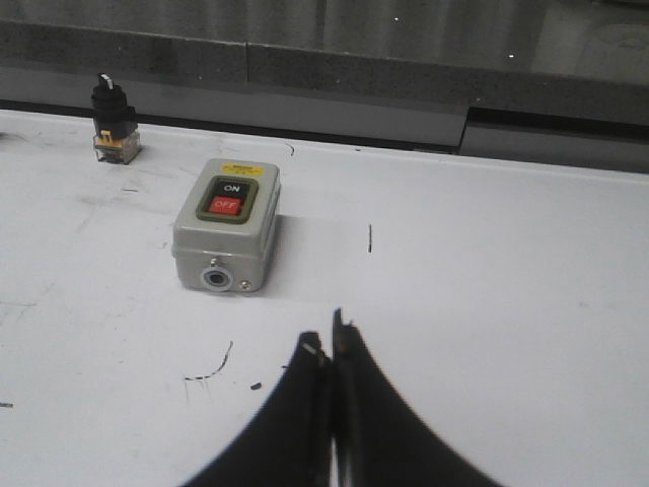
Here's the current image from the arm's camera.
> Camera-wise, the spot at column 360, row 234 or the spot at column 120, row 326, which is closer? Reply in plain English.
Of the spot at column 120, row 326 and the spot at column 360, row 234, the one nearer the lens is the spot at column 120, row 326.
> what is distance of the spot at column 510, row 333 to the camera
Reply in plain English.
In camera coordinates, the spot at column 510, row 333 has a depth of 323 millimetres.
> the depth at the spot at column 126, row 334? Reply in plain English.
The depth at the spot at column 126, row 334 is 299 millimetres.
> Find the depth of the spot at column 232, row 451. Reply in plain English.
In camera coordinates, the spot at column 232, row 451 has a depth of 68 millimetres.
